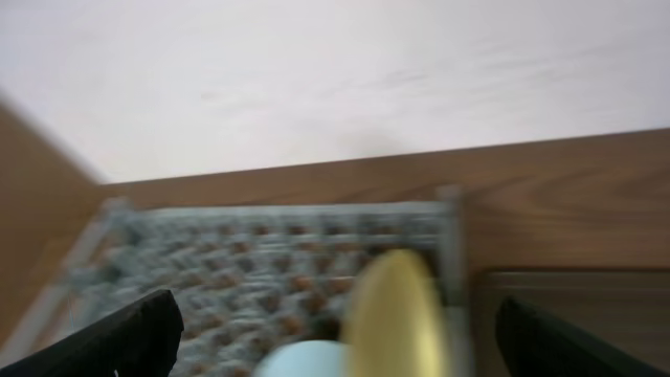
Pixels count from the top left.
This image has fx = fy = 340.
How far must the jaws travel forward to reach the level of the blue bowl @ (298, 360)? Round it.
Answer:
12cm along the approach axis.
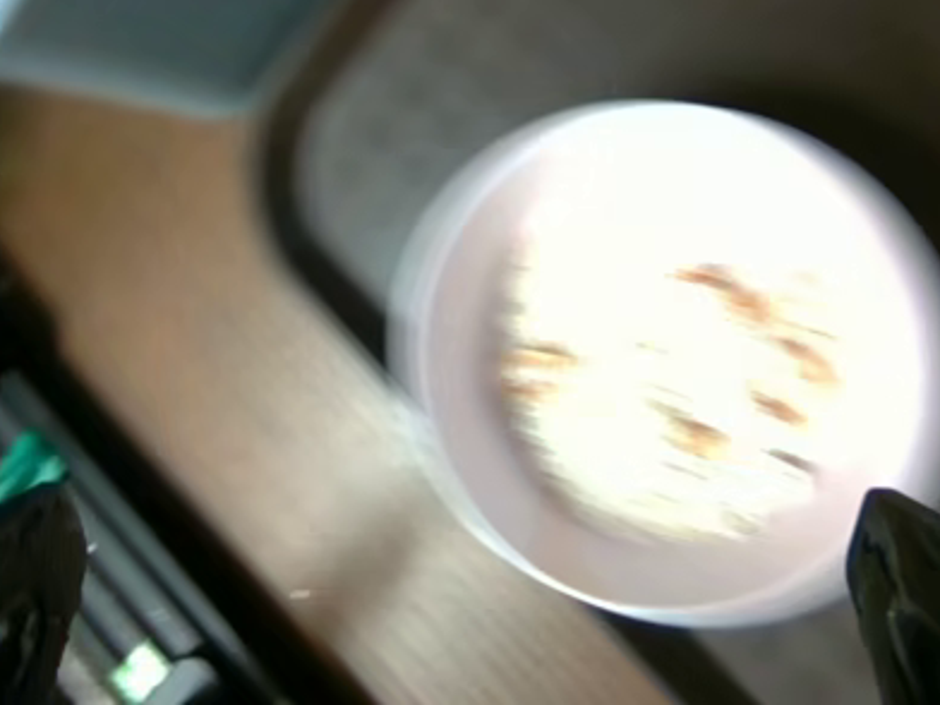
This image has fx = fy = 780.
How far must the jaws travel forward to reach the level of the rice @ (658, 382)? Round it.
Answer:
10cm along the approach axis.
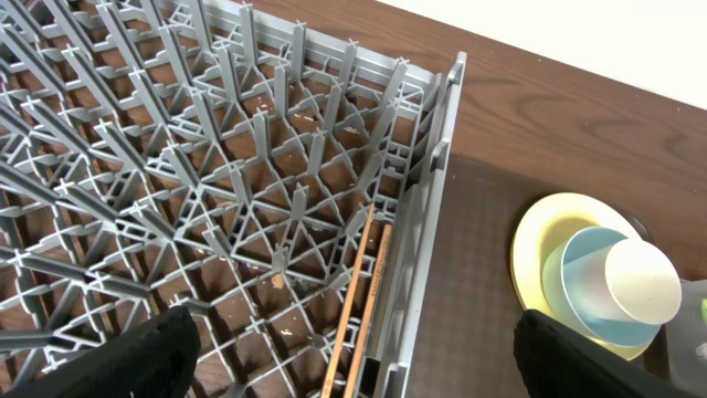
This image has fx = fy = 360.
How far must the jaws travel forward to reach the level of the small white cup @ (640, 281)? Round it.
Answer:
18cm along the approach axis.
